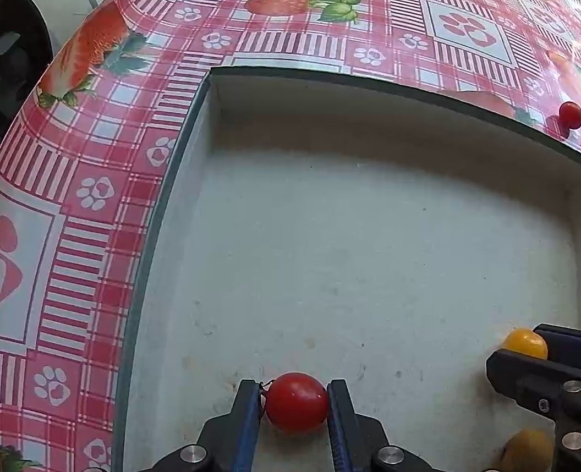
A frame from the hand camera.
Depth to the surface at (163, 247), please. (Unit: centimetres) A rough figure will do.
12 centimetres

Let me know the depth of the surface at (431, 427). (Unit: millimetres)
114 millimetres

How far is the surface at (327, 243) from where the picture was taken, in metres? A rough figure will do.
0.14 metres

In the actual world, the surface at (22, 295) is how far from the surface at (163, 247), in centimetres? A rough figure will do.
8 centimetres

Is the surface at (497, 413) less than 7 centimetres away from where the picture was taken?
No

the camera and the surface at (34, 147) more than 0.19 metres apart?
No

